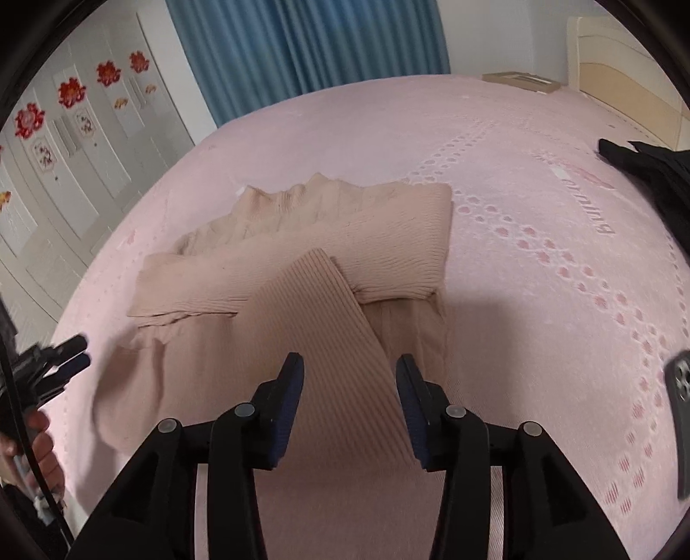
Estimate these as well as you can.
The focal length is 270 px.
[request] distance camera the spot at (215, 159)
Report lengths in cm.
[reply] 66.4 centimeters
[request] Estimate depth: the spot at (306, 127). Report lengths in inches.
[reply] 23.8 inches
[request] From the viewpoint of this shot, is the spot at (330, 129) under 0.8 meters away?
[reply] yes
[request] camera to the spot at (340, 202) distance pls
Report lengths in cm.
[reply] 29.1 centimeters
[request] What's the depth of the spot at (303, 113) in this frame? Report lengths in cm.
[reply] 75.0 centimeters
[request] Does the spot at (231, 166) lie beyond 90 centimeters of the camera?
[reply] no
